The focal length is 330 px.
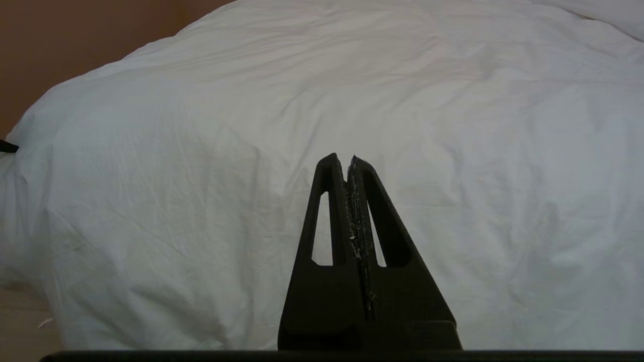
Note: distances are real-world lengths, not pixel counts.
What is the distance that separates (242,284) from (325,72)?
1.150 feet

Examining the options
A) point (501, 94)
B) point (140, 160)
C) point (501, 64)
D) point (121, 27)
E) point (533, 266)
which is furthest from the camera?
point (121, 27)

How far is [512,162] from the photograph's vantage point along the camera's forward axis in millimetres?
385

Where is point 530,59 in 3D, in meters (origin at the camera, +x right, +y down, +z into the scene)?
(0.395, -0.236, 0.611)

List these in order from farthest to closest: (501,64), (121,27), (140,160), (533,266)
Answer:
(121,27) → (501,64) → (140,160) → (533,266)

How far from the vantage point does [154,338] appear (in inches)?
16.61

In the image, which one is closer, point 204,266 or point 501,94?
point 204,266

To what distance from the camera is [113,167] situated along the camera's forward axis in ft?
1.342

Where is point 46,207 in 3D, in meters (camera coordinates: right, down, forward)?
(-0.353, 0.032, 0.411)

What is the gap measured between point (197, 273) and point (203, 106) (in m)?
0.216

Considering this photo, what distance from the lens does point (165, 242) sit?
399 millimetres

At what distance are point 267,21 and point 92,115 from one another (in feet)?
1.740

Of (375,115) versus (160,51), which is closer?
(375,115)

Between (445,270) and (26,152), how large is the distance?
0.557 m

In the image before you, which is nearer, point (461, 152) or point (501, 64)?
point (461, 152)

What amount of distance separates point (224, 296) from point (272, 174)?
165 mm

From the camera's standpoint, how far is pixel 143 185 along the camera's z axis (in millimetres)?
404

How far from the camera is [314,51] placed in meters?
0.624

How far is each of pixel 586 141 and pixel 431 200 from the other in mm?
216

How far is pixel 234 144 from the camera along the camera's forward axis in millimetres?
400

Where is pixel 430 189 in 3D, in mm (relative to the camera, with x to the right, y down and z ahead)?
(126, 8, 380)

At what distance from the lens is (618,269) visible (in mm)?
376

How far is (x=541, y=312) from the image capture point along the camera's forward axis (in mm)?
393
